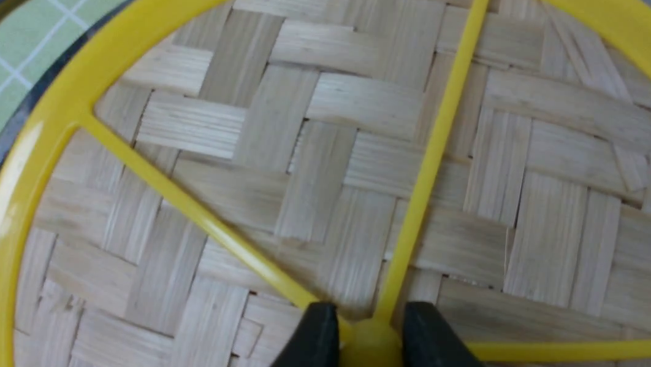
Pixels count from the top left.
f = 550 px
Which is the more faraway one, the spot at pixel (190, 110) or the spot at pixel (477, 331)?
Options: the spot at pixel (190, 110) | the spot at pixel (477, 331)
the spot at pixel (190, 110)
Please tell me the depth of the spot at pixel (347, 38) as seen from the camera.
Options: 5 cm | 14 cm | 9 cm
14 cm
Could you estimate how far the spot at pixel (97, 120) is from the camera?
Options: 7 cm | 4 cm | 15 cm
15 cm
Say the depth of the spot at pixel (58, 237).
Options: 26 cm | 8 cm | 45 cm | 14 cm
14 cm
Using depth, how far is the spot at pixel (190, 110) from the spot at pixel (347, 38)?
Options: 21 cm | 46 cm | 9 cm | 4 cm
4 cm
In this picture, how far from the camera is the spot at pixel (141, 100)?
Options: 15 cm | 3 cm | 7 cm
15 cm
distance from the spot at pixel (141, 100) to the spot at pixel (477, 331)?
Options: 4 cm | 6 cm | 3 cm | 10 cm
10 cm
